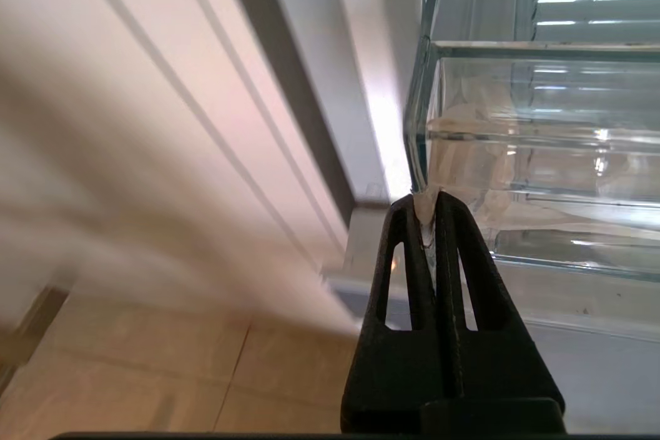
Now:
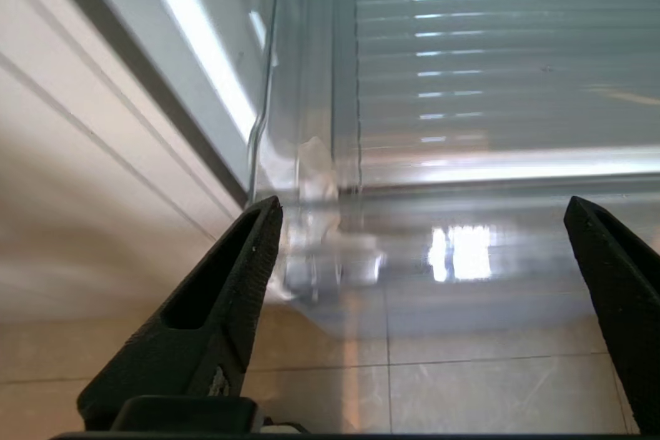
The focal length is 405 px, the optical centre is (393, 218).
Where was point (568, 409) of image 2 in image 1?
out of view
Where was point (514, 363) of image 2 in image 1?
out of view
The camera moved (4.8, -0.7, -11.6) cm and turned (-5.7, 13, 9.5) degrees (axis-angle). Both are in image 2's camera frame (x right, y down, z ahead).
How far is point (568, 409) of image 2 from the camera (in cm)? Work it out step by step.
In image 1: out of view, so can't triangulate
Depth ~ 101.3 cm
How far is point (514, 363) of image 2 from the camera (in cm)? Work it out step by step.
In image 1: out of view, so can't triangulate
Depth ~ 105.8 cm
